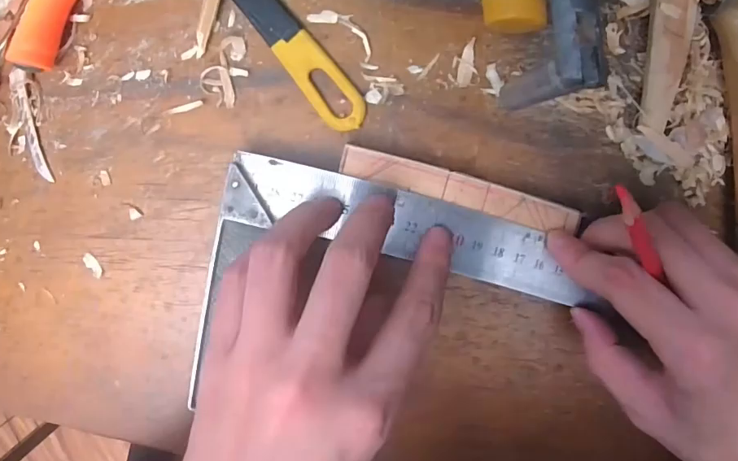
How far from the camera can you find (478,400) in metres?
0.237

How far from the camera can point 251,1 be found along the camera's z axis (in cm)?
20.7

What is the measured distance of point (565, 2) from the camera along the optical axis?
99mm

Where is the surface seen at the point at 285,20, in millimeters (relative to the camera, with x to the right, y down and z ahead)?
(-35, -95, 208)

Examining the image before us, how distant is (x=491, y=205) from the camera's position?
0.687 feet

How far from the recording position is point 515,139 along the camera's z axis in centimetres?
21.7

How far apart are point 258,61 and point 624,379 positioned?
0.691 feet

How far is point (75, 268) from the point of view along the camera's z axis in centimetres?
23.0

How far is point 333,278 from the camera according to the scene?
159 mm

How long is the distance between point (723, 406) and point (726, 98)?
0.504ft

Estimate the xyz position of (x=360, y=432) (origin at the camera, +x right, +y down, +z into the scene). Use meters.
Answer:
(-0.002, 0.064, 0.150)

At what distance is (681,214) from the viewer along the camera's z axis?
6.85 inches

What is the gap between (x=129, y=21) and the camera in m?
0.211

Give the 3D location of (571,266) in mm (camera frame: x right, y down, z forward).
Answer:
(83, 13, 191)

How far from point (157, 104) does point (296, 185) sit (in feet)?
0.262
